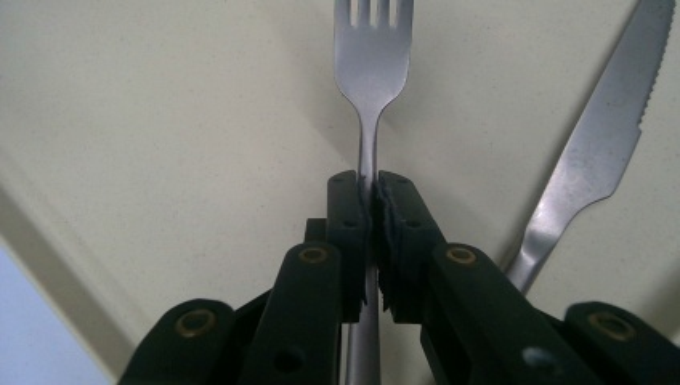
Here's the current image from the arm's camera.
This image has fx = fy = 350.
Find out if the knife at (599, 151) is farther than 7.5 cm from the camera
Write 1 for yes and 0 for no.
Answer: 1
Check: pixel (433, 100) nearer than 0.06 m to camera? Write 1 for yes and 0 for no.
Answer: 0
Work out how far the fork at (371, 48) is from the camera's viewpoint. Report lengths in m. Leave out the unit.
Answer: 0.093
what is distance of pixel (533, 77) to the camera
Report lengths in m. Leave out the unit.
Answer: 0.127
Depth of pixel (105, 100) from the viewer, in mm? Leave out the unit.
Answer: 150
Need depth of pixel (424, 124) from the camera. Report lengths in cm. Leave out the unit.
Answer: 13.1
